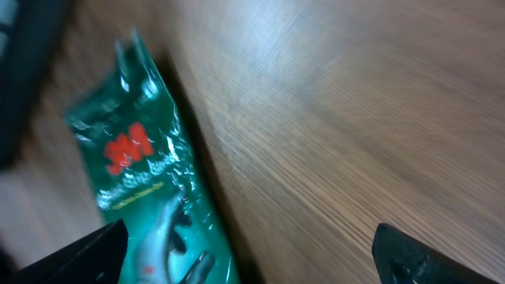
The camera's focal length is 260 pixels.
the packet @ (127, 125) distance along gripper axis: 13.6 cm
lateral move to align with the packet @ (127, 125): 10.8 cm to the left
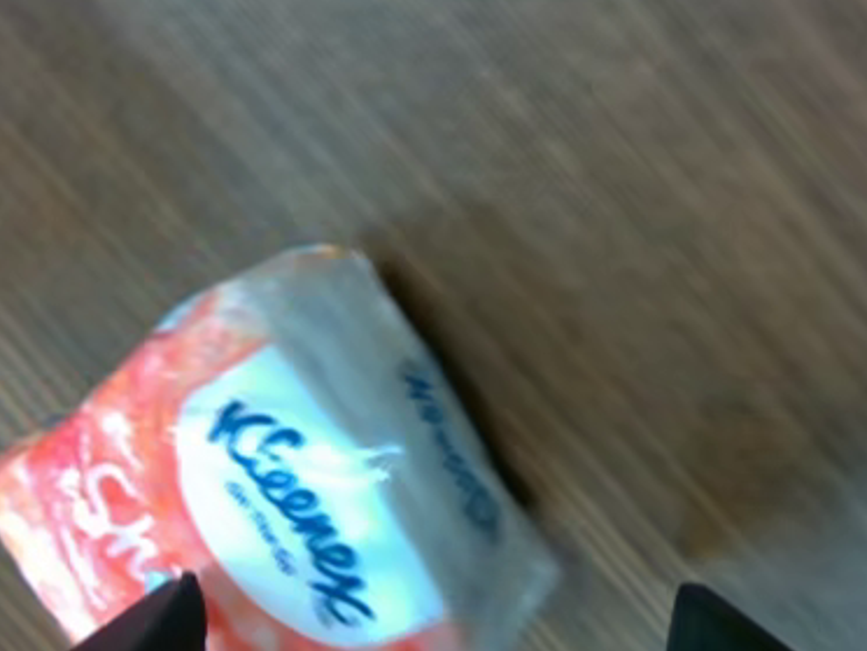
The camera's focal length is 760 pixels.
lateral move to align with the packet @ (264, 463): 1.9 cm to the left
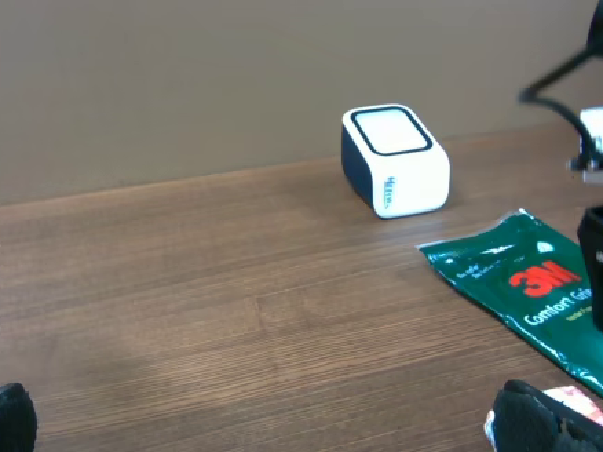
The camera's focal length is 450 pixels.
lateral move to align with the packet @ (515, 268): 20.9 cm to the right
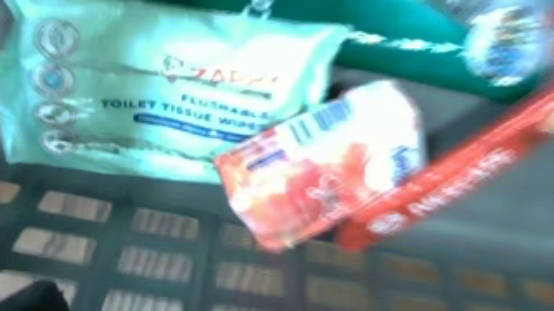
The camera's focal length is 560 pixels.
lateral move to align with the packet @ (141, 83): 6.7 cm to the left
